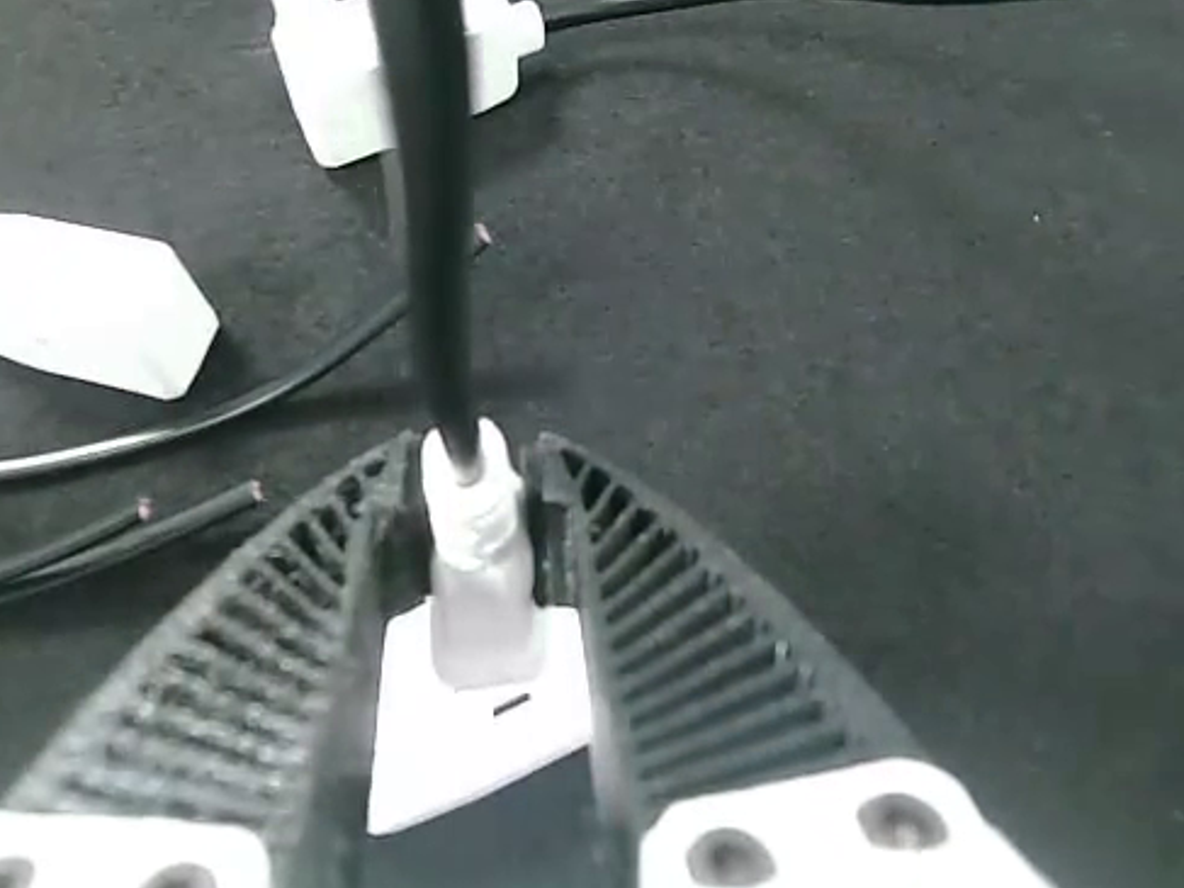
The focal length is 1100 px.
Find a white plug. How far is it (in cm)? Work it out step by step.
Location: (477, 662)
Edge pixels: (434, 555), (531, 551)
Size in pixels = √((531 − 434)² + (555 − 551)²) = 97 px
Actual size ≈ 1.1 cm
Depth = focal length × actual size / size in pixels = 1100 × 1.1 / 97 = 12.5 cm
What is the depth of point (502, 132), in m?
0.243
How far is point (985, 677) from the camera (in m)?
0.185
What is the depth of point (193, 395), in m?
0.218
